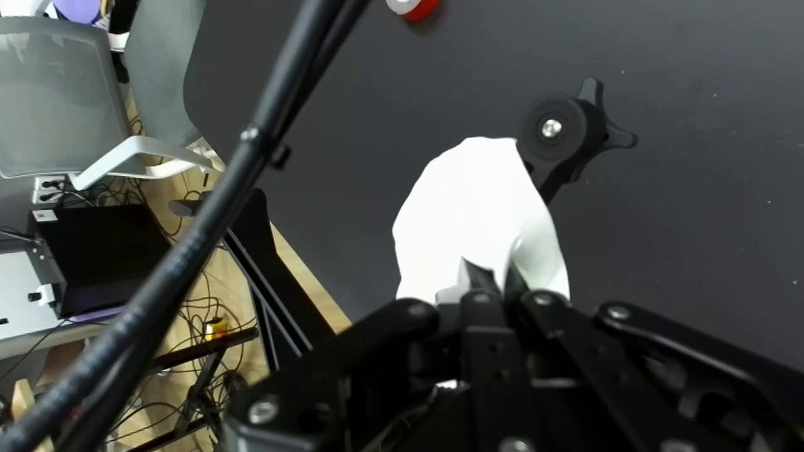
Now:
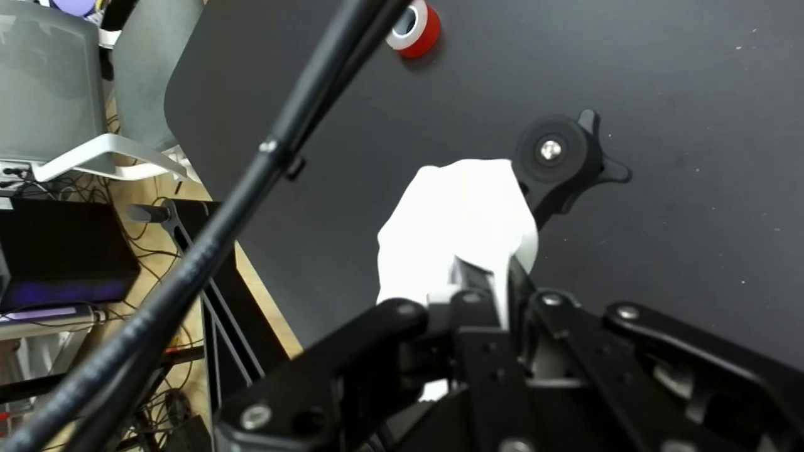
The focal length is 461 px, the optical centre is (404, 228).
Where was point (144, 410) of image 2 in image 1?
[206, 393]
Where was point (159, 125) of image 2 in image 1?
[180, 121]
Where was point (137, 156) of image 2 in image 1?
[164, 153]
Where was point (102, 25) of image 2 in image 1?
[110, 29]
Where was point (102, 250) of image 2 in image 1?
[144, 249]
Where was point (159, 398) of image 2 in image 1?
[218, 380]
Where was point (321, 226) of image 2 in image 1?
[349, 202]
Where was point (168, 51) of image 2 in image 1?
[177, 46]
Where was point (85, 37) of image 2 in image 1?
[96, 43]
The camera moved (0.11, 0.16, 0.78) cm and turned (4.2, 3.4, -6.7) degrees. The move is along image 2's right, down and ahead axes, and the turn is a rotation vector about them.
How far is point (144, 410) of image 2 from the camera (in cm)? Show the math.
Match in image 1: (206, 393)
Lens distortion: small
Corrected for the turn = (206, 393) rotated by (-4.2, -3.4, 6.7) degrees = (145, 410)
Parallax in x = 145 - 144 = 1 px, too small to triangulate
Estimated depth: about 186.5 cm
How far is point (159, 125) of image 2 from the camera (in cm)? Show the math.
Match in image 1: (180, 121)
Lens distortion: small
Corrected for the turn = (180, 121) rotated by (-4.2, -3.4, 6.7) degrees = (162, 126)
Parallax in x = 162 - 159 = 3 px, too small to triangulate
Estimated depth: about 128.4 cm
